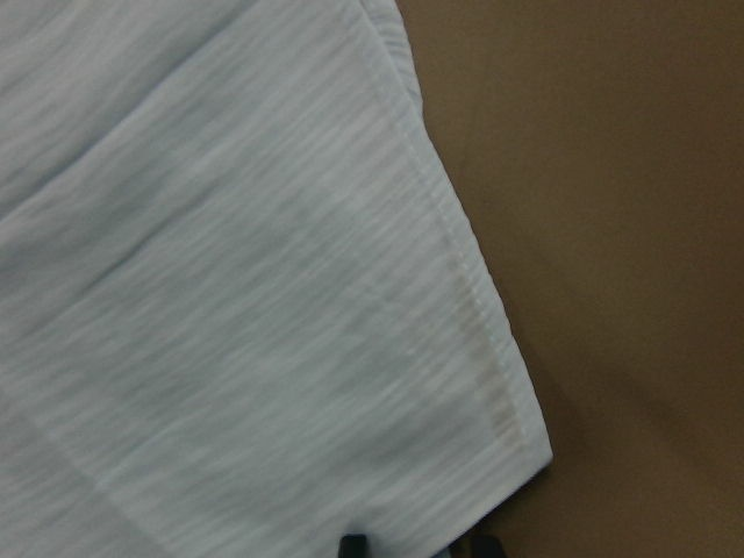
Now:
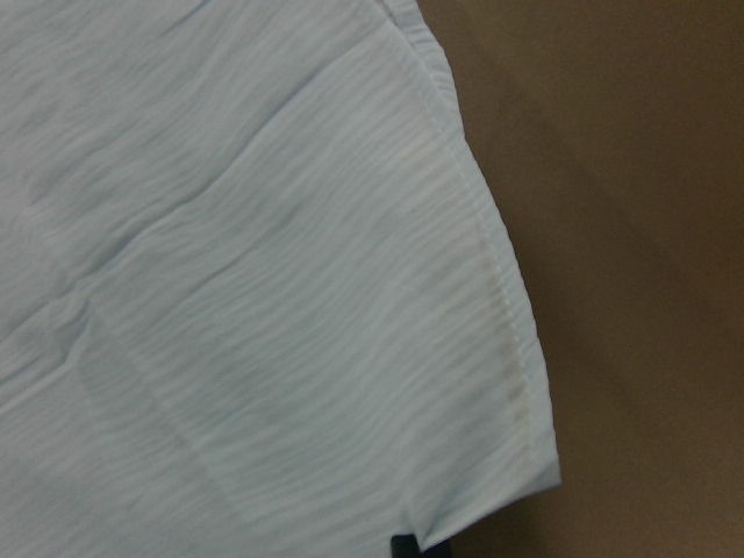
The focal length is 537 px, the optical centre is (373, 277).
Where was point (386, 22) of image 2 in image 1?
out of view
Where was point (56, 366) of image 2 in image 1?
out of view
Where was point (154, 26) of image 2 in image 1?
out of view
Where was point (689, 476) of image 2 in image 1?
out of view
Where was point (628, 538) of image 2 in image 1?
out of view
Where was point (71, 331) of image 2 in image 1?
out of view
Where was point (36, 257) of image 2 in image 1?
out of view
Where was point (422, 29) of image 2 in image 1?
out of view
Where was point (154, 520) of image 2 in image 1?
out of view
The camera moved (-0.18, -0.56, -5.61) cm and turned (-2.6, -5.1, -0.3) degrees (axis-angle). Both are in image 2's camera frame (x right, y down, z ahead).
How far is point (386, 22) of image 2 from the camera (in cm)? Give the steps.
Same point in image 1: out of view, so can't triangulate
Estimated depth ≈ 20.5 cm
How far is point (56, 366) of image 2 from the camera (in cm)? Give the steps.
Same point in image 1: out of view, so can't triangulate
Estimated depth ≈ 22.3 cm
